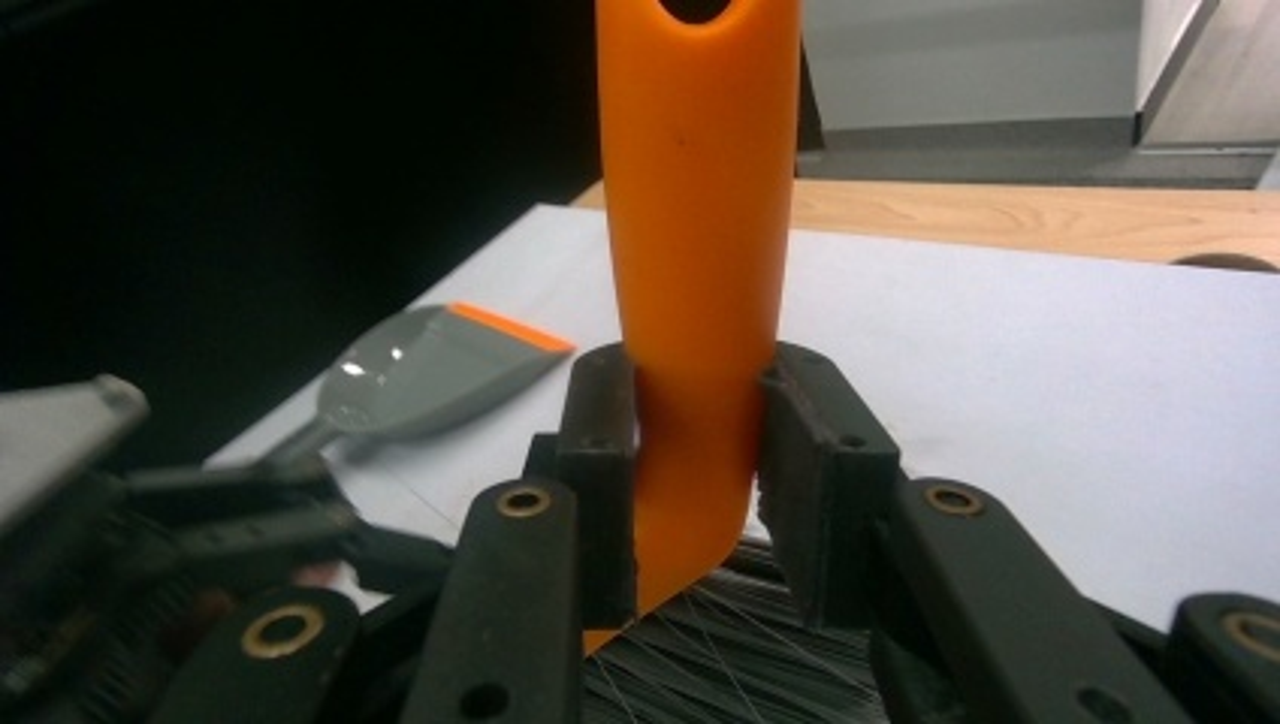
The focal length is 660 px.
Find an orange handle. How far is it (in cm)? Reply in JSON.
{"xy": [695, 182], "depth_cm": 8.2}
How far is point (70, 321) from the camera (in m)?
0.491
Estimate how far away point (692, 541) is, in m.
0.108
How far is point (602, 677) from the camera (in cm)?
26.4
